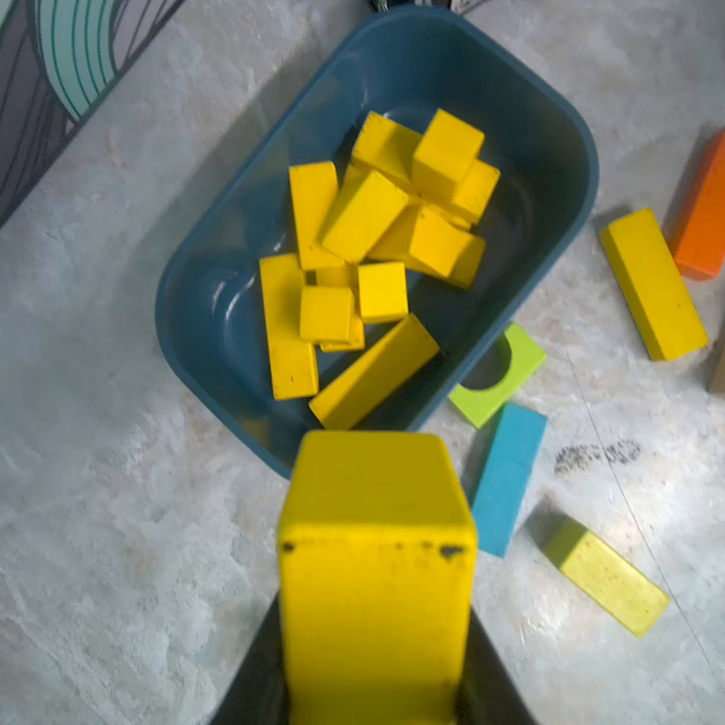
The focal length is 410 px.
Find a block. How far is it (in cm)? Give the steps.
Pixel: (648, 278)
Edges: (622, 217), (683, 355)
Size in the image = √((683 - 622)² + (355 - 217)²) = 151 px
Physical size ≈ 9.0 cm
Distance from the camera = focal length × physical size / size in the image = 410 × 9.0 / 151 = 24.4 cm
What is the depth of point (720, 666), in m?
0.257
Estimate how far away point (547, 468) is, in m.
0.271
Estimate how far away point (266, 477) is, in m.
0.284
